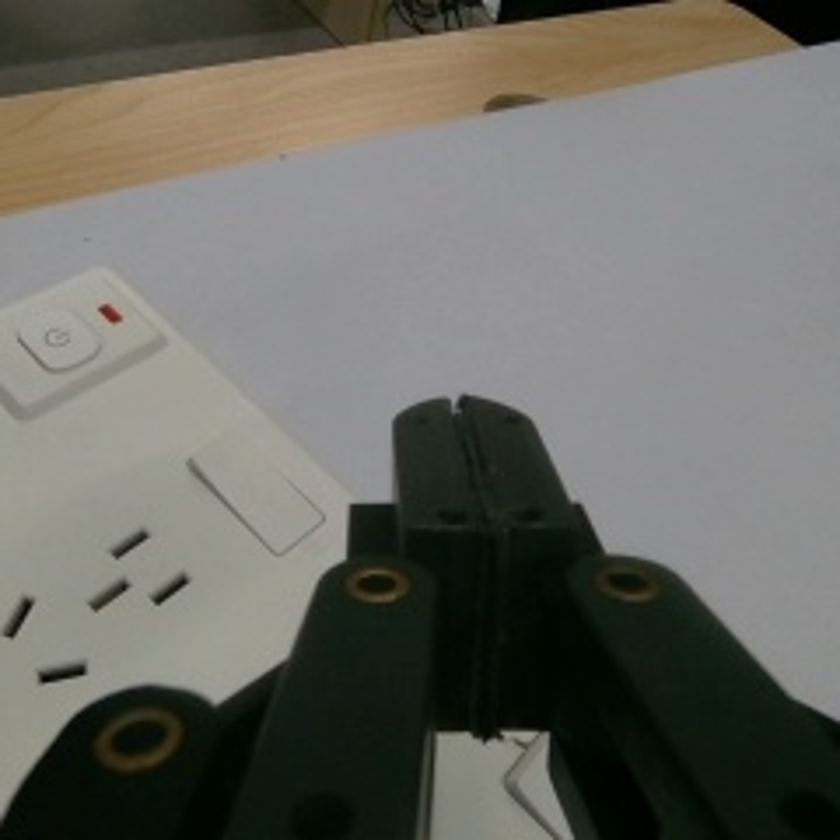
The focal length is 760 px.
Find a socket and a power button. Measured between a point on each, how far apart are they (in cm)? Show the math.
Socket: pixel (64, 516), depth ~ 14.9 cm
Power button: pixel (61, 341), depth ~ 17.2 cm
Difference in the image plane ~ 3.8 cm
Depth difference = 17.2 - 14.9 = 2.3 cm
Straight-line distance = sqrt(difference in the image plane**2 + depth difference**2) = sqrt(3.8**2 + 2.3**2) = 4.4 cm
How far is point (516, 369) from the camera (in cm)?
23.2
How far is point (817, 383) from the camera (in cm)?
25.4
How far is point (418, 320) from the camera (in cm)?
23.7
